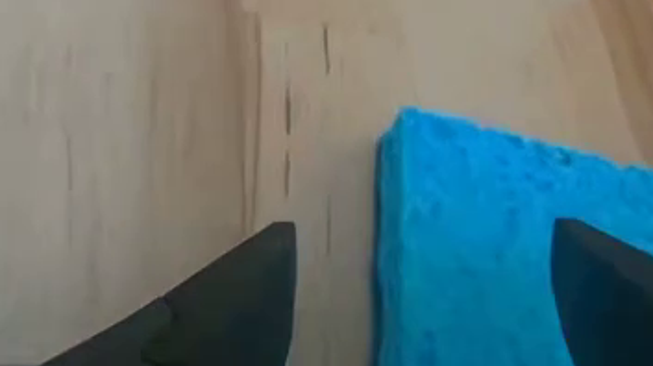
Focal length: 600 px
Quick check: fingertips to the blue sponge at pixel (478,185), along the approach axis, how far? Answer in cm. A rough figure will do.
2
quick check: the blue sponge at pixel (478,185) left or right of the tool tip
right
